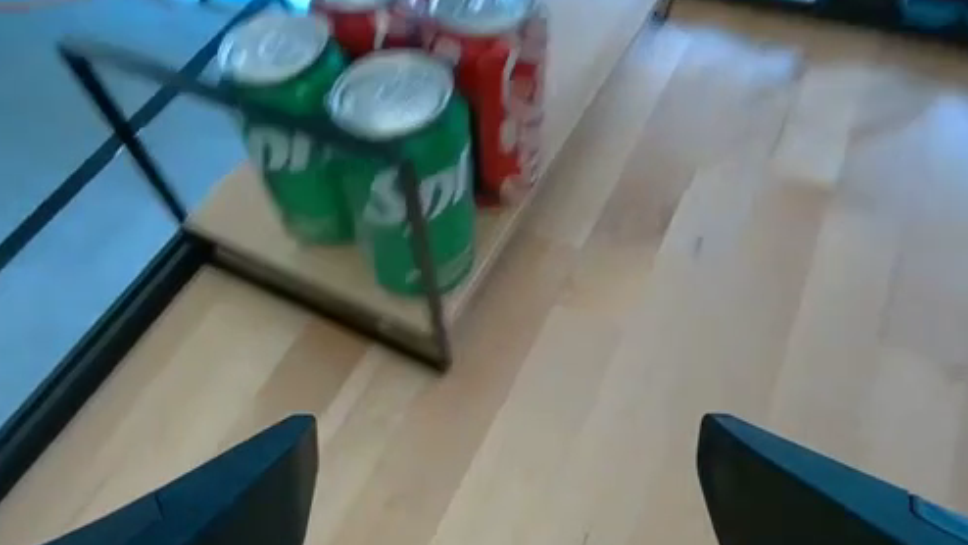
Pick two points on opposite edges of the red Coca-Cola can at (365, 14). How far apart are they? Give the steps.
Actual span ≈ 4.5 cm
Edge pixels: (322, 14), (410, 14)
Apparent span = 410 - 322 = 88 px
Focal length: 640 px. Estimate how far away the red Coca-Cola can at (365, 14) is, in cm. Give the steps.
Distance from the camera = focal length × actual span / apparent span = 640 × 4.5 / 88 = 32.7 cm
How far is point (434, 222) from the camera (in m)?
0.308
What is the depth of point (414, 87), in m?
0.281
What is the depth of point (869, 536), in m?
0.067
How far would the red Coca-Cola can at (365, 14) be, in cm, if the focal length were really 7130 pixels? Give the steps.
Distance from the camera = focal length × actual span / apparent span = 7130 × 4.5 / 88 = 364.6 cm
